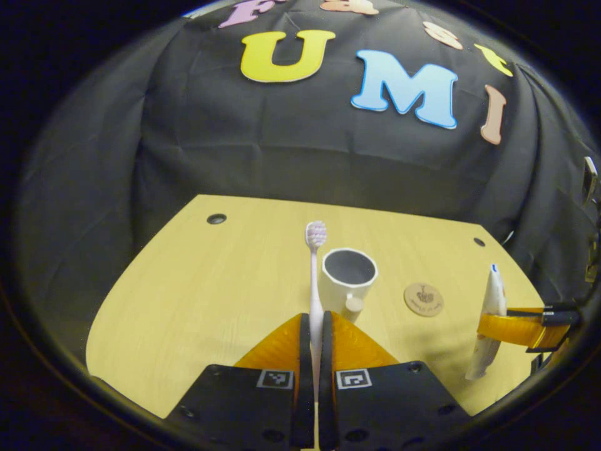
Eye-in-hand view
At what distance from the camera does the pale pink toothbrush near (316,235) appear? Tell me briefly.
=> In this image, the depth of the pale pink toothbrush near (316,235) is roughly 7.2 inches.
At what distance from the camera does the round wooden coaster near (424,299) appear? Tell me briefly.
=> In this image, the depth of the round wooden coaster near (424,299) is roughly 13.0 inches.
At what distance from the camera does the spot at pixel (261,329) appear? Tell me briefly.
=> In this image, the depth of the spot at pixel (261,329) is roughly 10.9 inches.
